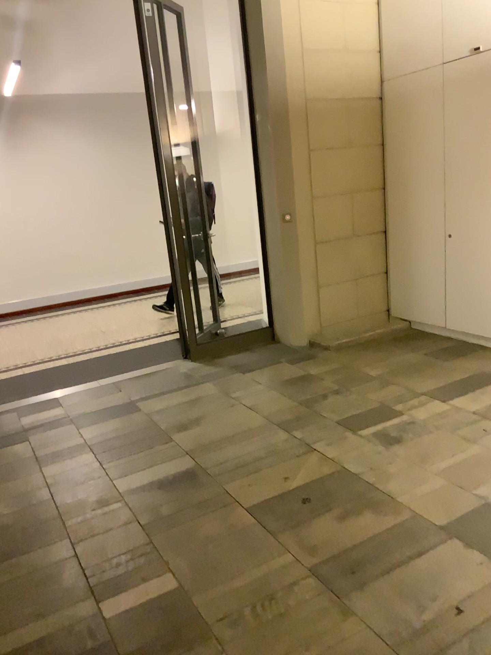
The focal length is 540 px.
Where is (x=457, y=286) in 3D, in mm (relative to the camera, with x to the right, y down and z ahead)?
(1783, -282, 4543)

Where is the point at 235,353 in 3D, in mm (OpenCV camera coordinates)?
(-83, 298, 4938)

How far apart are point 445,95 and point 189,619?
4078 mm

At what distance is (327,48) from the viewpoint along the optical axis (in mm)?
4605

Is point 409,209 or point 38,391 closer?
point 38,391

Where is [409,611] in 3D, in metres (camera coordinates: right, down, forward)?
(0.57, 1.01, 1.89)

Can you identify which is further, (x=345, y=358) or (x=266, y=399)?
(x=345, y=358)

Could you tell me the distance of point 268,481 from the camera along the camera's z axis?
281cm

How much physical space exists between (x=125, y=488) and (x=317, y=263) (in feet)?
9.03

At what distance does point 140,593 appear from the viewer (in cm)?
211

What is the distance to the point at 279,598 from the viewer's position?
2010 millimetres

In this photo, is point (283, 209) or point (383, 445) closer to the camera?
point (383, 445)

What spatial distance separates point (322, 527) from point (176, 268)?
2.85m

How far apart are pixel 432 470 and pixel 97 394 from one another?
8.69 feet

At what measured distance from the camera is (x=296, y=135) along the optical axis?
180 inches

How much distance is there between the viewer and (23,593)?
2.17 metres

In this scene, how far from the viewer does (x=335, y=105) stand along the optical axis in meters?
4.72

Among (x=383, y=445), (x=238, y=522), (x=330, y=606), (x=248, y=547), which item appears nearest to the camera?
(x=330, y=606)

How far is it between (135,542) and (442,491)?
1.44 metres

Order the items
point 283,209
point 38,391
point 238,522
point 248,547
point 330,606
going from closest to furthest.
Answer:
point 330,606 → point 248,547 → point 238,522 → point 38,391 → point 283,209

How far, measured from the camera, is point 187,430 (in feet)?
11.6

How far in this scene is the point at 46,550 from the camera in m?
2.44

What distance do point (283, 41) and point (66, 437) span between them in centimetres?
349
